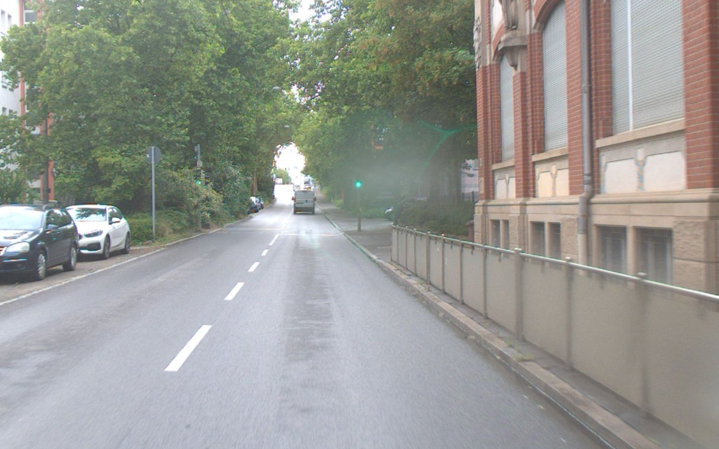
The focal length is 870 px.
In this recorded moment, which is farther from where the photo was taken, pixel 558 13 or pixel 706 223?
pixel 558 13

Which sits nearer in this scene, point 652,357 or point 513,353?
point 652,357

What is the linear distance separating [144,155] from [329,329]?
70.0 feet

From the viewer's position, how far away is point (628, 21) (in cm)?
1322

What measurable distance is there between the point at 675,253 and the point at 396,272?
8919mm

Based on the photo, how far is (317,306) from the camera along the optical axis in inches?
526

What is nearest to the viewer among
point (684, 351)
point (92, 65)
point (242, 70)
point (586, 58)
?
point (684, 351)

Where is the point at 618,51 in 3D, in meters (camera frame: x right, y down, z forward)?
(4.02, -2.57, 13.70)

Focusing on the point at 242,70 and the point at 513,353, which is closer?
the point at 513,353

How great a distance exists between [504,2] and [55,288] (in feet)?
34.5

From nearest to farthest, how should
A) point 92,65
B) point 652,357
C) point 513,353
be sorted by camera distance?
point 652,357 < point 513,353 < point 92,65

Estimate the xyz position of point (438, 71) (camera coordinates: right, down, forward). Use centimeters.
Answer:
(232, -434, 2593)

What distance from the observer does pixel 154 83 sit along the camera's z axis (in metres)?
32.5

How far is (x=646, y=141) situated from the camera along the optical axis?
39.9 feet

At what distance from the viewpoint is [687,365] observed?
541 cm

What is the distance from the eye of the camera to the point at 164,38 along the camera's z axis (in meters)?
29.8

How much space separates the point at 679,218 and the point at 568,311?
3.39 m

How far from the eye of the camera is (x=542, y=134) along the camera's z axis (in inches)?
695

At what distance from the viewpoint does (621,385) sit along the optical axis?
21.5ft

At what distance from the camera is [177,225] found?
34.1m

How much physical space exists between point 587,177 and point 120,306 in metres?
7.52

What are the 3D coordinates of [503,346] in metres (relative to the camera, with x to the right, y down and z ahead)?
(1.48, 1.20, 9.10)

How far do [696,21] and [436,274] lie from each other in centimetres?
683
